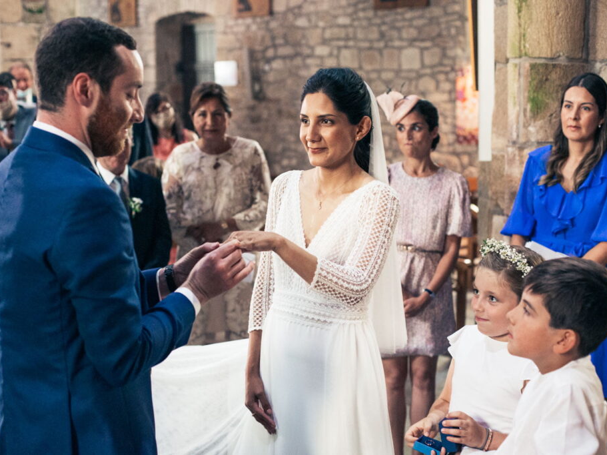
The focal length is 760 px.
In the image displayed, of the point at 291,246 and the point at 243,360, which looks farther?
the point at 243,360

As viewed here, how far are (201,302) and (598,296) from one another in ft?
3.16

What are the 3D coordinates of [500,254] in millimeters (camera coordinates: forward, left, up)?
(2396, -616, -84)

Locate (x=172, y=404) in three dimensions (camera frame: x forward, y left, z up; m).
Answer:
(2.90, 0.50, -0.68)

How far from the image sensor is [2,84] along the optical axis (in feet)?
20.2

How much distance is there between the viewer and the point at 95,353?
1.54 m

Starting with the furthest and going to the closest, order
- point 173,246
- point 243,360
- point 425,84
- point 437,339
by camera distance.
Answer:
point 425,84 > point 173,246 > point 437,339 > point 243,360

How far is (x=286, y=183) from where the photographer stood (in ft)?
8.21

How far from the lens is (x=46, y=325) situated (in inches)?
61.8

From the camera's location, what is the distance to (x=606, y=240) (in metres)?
3.00

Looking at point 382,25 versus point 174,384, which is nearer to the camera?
point 174,384

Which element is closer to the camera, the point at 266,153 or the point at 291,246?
the point at 291,246

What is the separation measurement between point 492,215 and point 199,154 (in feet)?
5.35

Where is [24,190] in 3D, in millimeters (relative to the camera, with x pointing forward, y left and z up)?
(1556, 571, 75)

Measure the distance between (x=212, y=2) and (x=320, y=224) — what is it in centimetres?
1071

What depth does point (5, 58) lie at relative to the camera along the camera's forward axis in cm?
1011

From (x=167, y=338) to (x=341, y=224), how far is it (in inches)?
31.3

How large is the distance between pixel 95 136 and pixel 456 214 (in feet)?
7.45

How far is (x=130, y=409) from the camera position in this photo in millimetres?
1700

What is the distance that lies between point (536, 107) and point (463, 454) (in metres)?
1.92

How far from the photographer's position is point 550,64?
3.49m

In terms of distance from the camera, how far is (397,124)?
3695mm

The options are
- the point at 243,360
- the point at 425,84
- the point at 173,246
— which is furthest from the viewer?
the point at 425,84
